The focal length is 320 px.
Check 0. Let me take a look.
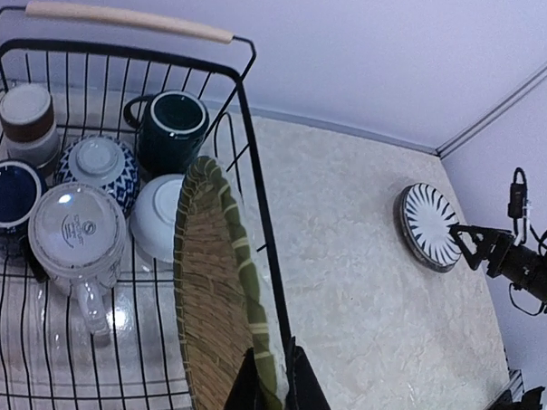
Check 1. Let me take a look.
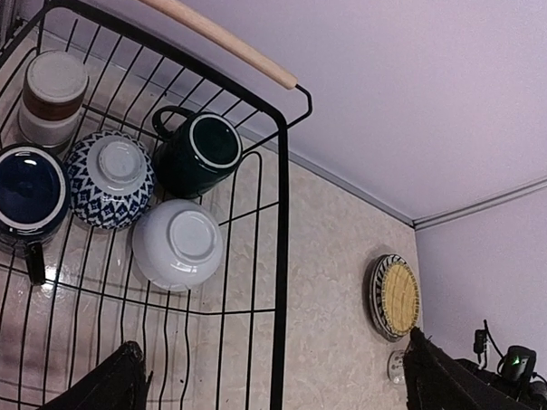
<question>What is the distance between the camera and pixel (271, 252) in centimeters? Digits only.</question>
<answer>51.9</answer>
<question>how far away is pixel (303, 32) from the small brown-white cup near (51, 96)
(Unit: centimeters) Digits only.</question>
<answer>31.4</answer>
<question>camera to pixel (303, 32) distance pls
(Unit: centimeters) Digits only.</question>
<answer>38.2</answer>
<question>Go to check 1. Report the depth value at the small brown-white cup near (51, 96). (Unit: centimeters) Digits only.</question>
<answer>23.4</answer>
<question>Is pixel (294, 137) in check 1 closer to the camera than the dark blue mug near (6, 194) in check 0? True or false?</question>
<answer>false</answer>
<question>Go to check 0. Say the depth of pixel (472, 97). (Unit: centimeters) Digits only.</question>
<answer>70.1</answer>
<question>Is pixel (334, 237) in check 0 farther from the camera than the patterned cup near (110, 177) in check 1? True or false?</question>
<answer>true</answer>
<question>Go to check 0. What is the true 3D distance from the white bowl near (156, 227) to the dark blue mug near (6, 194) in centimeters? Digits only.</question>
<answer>16.5</answer>
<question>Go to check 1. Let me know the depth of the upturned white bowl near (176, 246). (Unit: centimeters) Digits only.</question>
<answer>32.4</answer>
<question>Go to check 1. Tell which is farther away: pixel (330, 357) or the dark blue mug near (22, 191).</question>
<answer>pixel (330, 357)</answer>
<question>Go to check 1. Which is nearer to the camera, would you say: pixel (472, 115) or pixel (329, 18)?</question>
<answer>pixel (329, 18)</answer>
